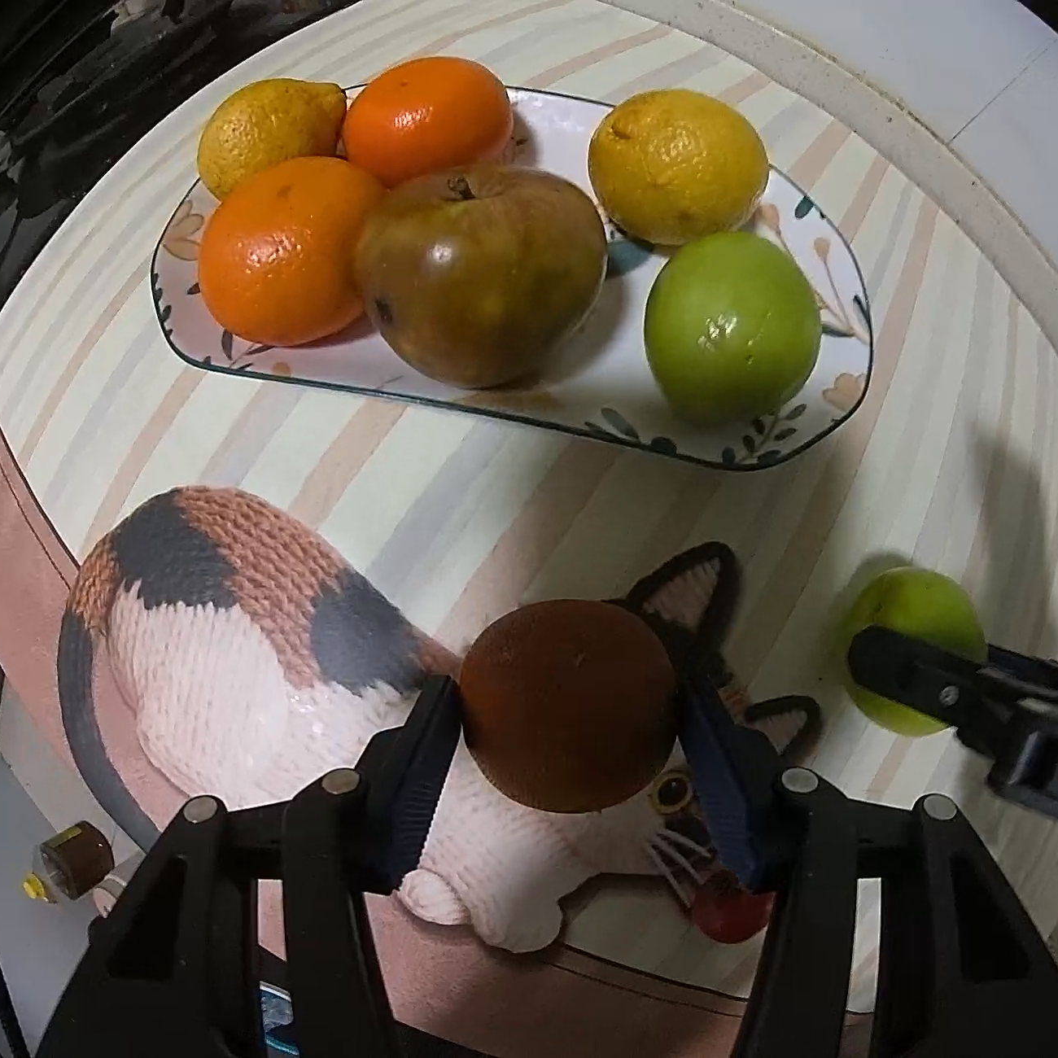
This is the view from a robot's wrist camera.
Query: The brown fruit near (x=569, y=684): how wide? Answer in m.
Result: About 0.047 meters, judging by the image.
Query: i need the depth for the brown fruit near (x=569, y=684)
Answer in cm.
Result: Its depth is about 10.0 centimeters.
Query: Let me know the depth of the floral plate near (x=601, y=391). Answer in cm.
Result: 14.9 centimeters from the camera.
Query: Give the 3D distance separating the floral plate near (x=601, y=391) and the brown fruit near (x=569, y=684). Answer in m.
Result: approx 0.092 meters
